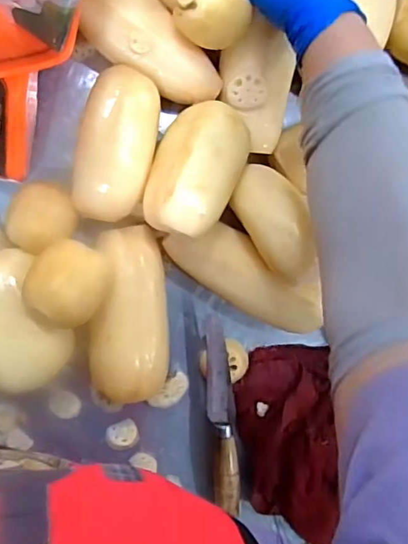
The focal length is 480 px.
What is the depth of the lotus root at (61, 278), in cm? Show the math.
Edge pixels: (66, 239), (66, 328)
Real span ~ 7.6 cm
Span in the image = 328 - 239 = 89 px
Distance = focal length * real span / span in the image = 480 * 7.6 / 89 = 41.0 cm
